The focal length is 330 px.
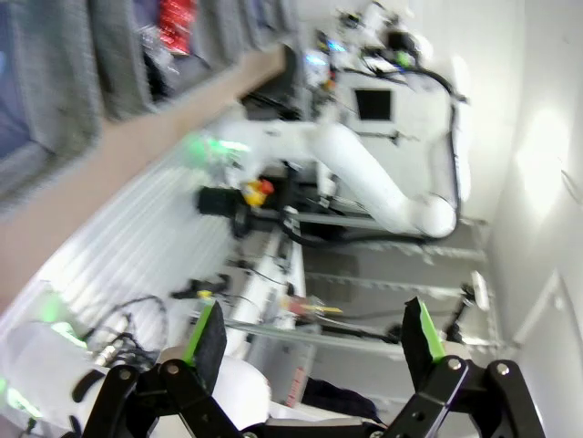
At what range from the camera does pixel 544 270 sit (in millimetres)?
2037

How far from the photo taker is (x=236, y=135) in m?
0.935

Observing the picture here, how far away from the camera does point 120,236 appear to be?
0.601 meters

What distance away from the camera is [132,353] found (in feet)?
1.971

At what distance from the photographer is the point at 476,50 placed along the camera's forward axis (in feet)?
8.591

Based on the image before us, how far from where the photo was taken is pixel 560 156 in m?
1.880

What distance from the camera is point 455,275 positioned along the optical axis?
3207mm

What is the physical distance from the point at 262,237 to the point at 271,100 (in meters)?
0.690

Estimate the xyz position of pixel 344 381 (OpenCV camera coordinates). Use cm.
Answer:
(43.9, 137.6, 262.3)

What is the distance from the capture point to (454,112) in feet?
2.379

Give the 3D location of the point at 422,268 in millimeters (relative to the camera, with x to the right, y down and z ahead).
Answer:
(1386, 492, 3375)

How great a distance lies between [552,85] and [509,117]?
912mm

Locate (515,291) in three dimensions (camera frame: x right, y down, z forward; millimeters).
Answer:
(2030, 627, 2516)

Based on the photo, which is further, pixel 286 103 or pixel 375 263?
pixel 375 263

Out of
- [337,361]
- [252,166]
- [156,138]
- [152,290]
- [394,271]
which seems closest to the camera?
[156,138]

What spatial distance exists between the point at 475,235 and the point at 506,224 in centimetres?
64.8

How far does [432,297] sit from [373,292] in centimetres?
60.3

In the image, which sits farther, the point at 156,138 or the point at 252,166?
the point at 252,166

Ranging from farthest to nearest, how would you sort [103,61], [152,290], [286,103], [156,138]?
[286,103]
[152,290]
[156,138]
[103,61]

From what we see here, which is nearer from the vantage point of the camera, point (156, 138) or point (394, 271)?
point (156, 138)

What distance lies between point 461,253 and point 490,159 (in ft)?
3.635

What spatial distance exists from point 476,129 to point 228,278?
3.198 metres

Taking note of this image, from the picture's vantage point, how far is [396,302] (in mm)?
3107
